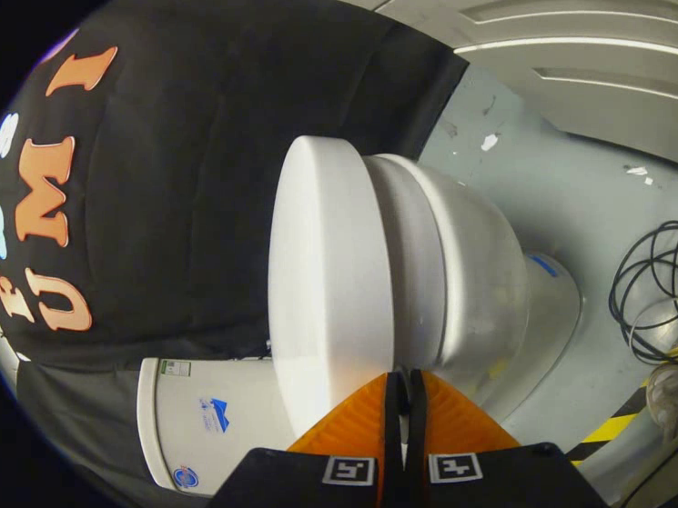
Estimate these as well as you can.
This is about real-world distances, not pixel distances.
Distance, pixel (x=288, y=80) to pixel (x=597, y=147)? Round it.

80 cm

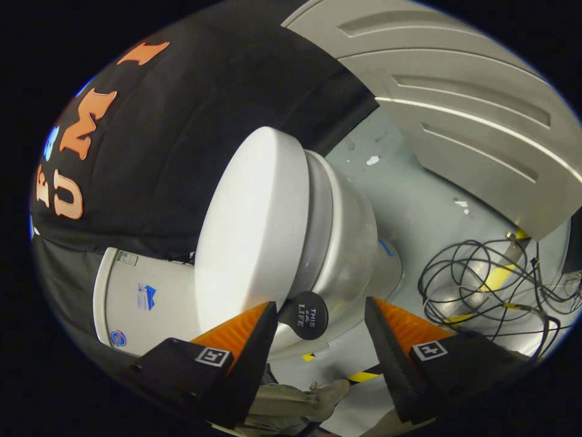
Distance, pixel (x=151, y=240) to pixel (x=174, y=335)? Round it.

92 cm

